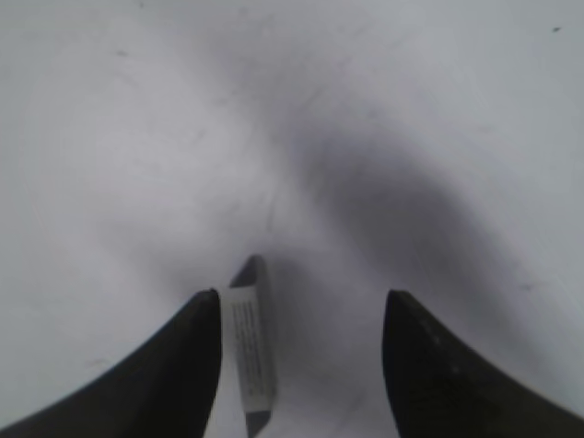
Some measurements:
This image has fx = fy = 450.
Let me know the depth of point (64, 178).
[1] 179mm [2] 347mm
1

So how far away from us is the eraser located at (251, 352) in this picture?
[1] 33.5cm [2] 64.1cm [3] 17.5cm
3

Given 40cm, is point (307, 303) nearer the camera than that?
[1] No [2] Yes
2

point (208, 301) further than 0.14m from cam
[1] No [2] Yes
1

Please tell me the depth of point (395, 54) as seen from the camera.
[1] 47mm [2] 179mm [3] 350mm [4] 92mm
2

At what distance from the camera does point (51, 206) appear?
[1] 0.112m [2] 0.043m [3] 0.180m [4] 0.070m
3

